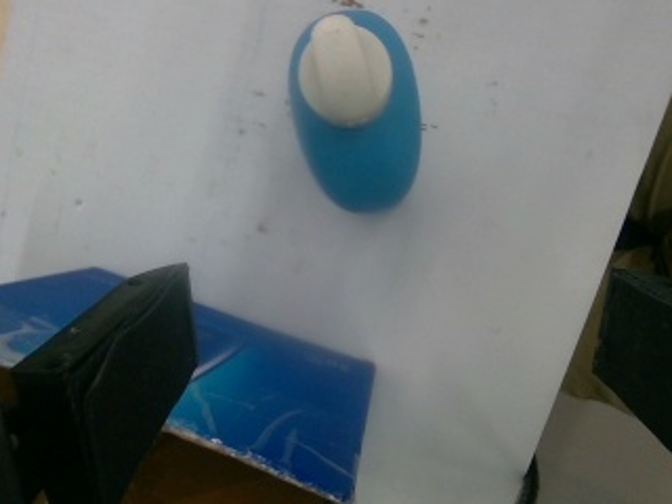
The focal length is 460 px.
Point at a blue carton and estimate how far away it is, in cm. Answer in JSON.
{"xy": [271, 404], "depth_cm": 25.0}
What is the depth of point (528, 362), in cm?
34.7
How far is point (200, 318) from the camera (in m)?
0.339
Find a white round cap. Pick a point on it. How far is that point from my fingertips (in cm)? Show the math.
Where the fingertips would meet: pixel (390, 278), depth ≈ 11.2 cm
White round cap: pixel (343, 59), depth ≈ 15.0 cm
Ahead = object depth - fingertip depth = 15.0 - 11.2 = 3.8 cm
Right of the fingertips ≈ -1.2 cm
Down from the fingertips ≈ -7.0 cm
Distance = √(ahead² + right² + down²) = √(3.8² + (-1.2)² + (-7.0)²) = 8.1 cm
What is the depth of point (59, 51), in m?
0.361
